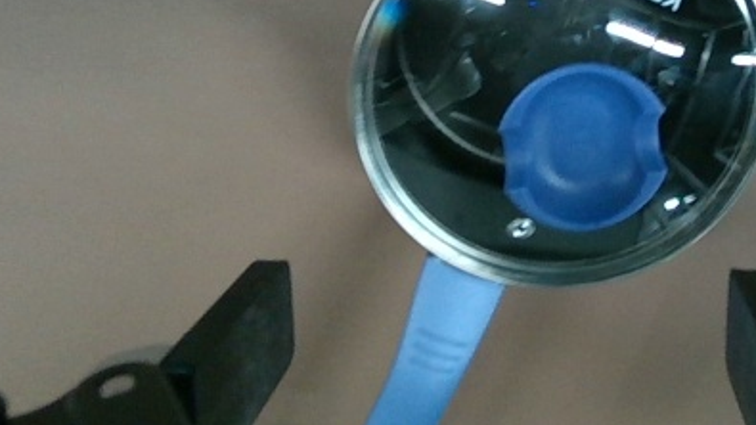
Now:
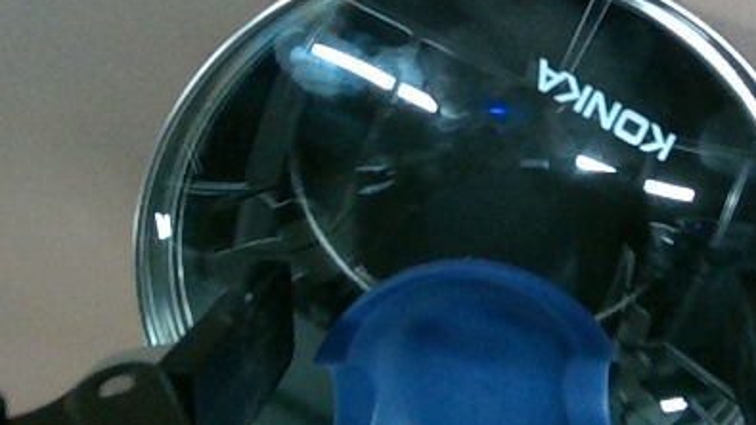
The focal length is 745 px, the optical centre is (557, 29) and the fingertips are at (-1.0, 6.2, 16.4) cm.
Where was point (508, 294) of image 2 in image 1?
[602, 82]
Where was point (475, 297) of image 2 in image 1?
[584, 85]
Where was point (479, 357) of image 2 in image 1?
[585, 122]
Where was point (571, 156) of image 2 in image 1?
[604, 26]
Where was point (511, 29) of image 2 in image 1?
out of view
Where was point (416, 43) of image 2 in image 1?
out of view
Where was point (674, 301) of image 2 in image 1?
[672, 127]
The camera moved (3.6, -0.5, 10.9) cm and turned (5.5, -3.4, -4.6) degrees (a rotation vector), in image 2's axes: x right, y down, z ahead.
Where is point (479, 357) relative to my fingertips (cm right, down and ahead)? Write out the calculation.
Same point in image 1: (585, 122)
Lens distortion: small
Without the rotation = (585, 122) rotated by (-5.5, 3.4, 4.6) degrees = (620, 200)
Parallax in y = 200 - 357 = -157 px
Pixels from centre = 200 - 29 = 171 px
Depth = (focal length × move down - pixels from centre × move ahead) / parallax = (745 × (-0.5) - 171 × 10.9) / (-157) = (-372.5 - 1863.9) / (-157) = -2236.4 / (-157) = 14.2 cm
Right of the camera = (x - centre x) × depth / focal length = (479 - 557) × 14.2 / 745 = -1.5 cm
Down from the camera = (y - centre y) × depth / focal length = (357 - 29) × 14.2 / 745 = 6.3 cm
From the fingertips = (right, down, depth) - fingertips = (-1.5, 6.3, 14.2) - (-1.0, 6.2, 16.4) = (-0.5, 0.1, -2.2) cm
Between the fingers? yes
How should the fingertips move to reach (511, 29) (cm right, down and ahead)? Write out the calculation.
Same point in image 1: out of view, so can't triangulate
Estimated depth ≈ 19.6 cm
Right of the camera = (x - centre x) × depth / focal length = (511 - 557) × 19.6 / 745 = -1.2 cm
Down from the camera = (y - centre y) × depth / focal length = (29 - 29) × 19.6 / 745 = 0.0 cm
From the fingertips = (right, down, depth) - fingertips = (-1.2, 0.0, 19.6) - (-1.0, 6.2, 16.4) = (-0.2, -6.2, 3.2) cm
Between the fingers? no
